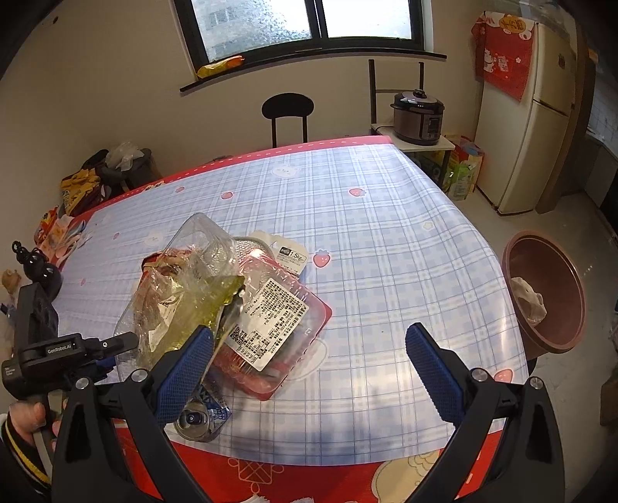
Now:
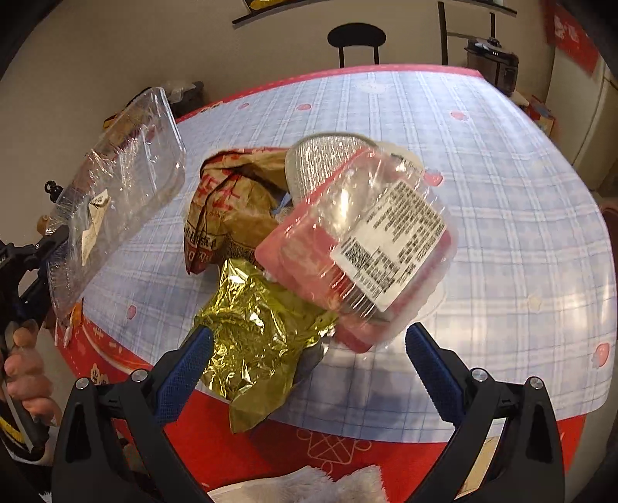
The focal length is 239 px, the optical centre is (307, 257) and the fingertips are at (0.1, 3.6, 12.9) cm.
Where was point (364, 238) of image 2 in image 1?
[243, 324]
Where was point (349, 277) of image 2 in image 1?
[234, 350]
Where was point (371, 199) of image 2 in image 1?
[249, 295]
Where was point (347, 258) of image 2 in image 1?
[232, 338]
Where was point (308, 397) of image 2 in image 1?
[231, 434]
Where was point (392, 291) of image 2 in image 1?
[265, 357]
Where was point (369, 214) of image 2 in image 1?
[247, 307]
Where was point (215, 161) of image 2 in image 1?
[152, 260]
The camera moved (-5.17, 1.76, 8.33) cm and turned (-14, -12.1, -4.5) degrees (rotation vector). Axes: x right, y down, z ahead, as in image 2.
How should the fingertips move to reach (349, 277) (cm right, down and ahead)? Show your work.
Same point in image 1: (234, 350)
Lens distortion: too large to triangulate
Depth by eye ≈ 14.4 cm
Right of the camera = (x - centre x) * depth / focal length = (349 - 307) * 14.4 / 239 = 2.5 cm
Down from the camera = (y - centre y) * depth / focal length = (277 - 257) * 14.4 / 239 = 1.2 cm
From the fingertips = (right, down, depth) - fingertips = (2.5, 1.2, 14.4) - (0.1, 3.6, 12.9) = (2.4, -2.4, 1.5) cm
Would closing now pinch that exact spot? no
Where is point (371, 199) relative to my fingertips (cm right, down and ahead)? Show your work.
Same point in image 1: (249, 295)
Lens distortion: too large to triangulate
Depth by eye ≈ 16.0 cm
Right of the camera ≈ 4.5 cm
Down from the camera ≈ -4.1 cm
From the fingertips = (right, down, depth) - fingertips = (4.5, -4.1, 16.0) - (0.1, 3.6, 12.9) = (4.4, -7.7, 3.1) cm
Would closing now pinch that exact spot? no
